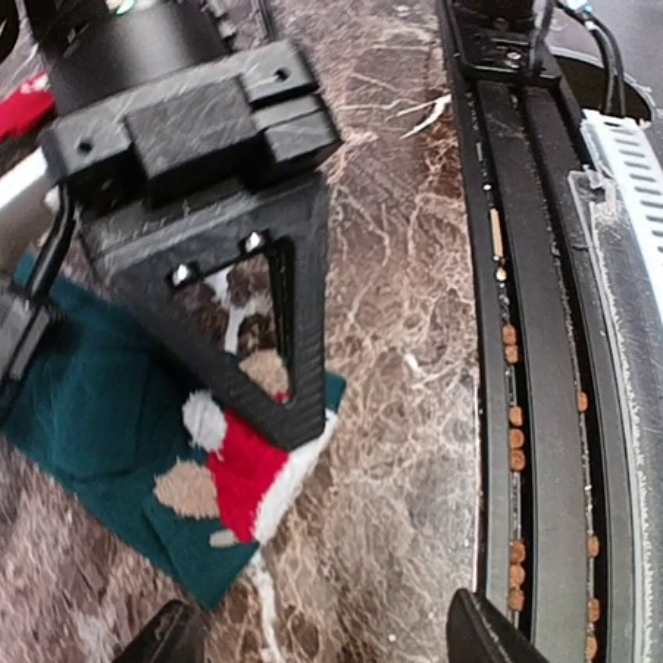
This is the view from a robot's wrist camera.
If you guide a person sharing the camera's view toward the white pom-pom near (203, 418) by clock directions, with 12 straight ahead, is it closer to 3 o'clock or 9 o'clock?
9 o'clock
If the camera pans right, does the white pom-pom leave the frame later or earlier than whatever is at the centre right now?
earlier
